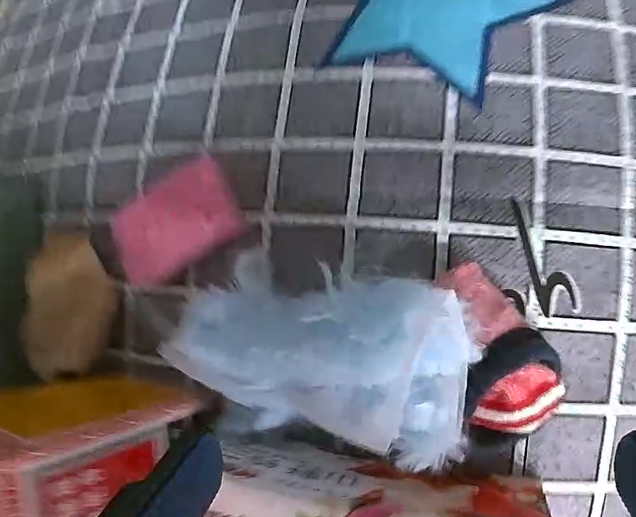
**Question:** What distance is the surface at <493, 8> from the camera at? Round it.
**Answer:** That's 21 cm.

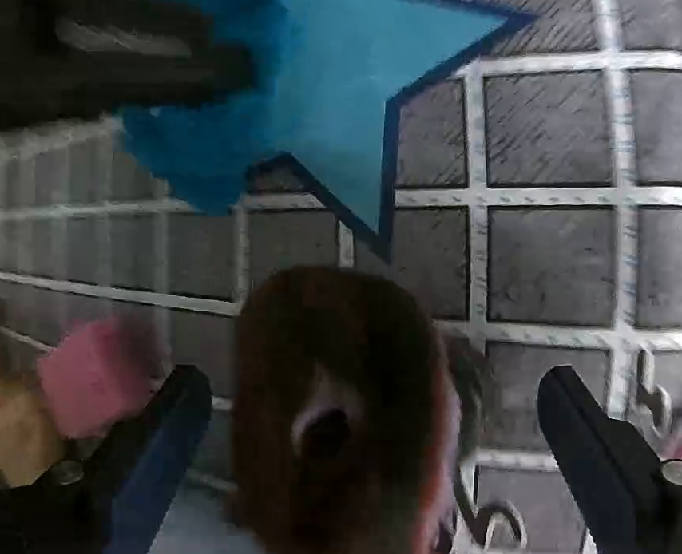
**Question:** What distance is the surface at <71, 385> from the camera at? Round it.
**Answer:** That's 20 cm.

